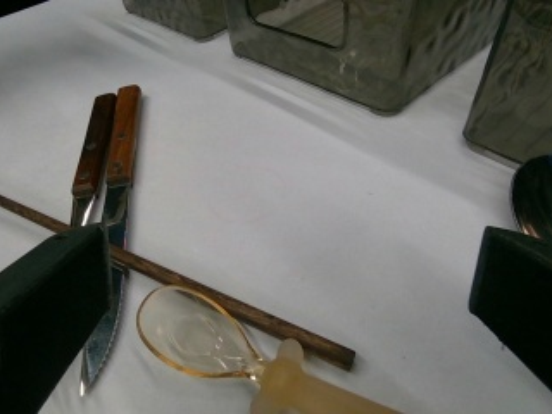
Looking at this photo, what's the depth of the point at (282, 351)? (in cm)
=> 13.0 centimeters.
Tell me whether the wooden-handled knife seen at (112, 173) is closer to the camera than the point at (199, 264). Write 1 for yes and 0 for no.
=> 0
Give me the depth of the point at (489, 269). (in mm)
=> 82 millimeters.
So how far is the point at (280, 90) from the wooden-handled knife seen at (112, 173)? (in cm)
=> Around 12.0 centimeters, point to point.
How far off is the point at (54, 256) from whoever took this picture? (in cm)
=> Maybe 6.9 centimeters.
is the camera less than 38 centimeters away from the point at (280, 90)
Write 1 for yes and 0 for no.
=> 1
